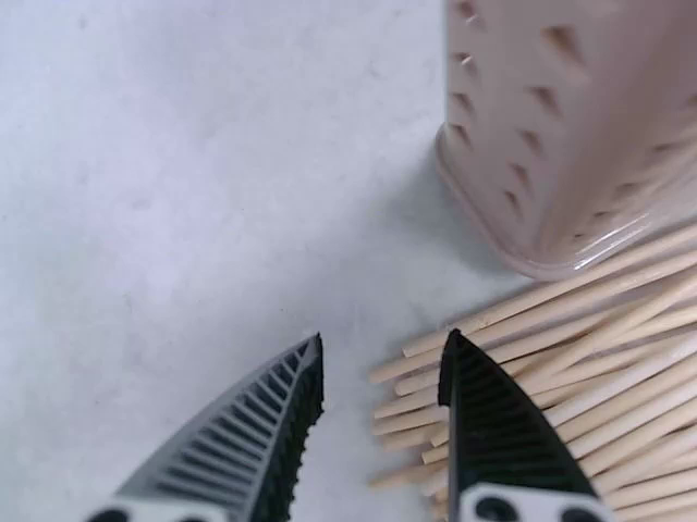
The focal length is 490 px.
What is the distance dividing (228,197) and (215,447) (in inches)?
4.37

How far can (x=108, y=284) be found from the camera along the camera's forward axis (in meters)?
0.19

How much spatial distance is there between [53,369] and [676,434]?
0.710 ft

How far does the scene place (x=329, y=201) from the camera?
182 millimetres

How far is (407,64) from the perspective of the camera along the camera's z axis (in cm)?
18.4

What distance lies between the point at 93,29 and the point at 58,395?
0.14 metres

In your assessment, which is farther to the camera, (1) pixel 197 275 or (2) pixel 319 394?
(1) pixel 197 275

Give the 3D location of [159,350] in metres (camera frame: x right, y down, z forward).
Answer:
(-0.067, 0.036, 0.185)

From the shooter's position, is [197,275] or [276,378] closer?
[276,378]

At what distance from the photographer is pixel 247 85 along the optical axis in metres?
0.19

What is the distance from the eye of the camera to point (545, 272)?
0.17m

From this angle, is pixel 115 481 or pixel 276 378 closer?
pixel 276 378

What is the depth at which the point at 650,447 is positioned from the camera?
0.499 ft

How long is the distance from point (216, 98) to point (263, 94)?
19mm

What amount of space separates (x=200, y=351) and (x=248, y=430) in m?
0.09

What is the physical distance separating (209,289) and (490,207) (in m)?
0.10

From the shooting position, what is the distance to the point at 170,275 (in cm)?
18.7

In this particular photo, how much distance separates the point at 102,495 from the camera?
0.18 meters

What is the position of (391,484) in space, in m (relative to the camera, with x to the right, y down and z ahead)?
(0.018, 0.078, 0.170)

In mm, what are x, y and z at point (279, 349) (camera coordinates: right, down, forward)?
(-21, 34, 179)

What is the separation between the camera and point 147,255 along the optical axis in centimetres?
18.9
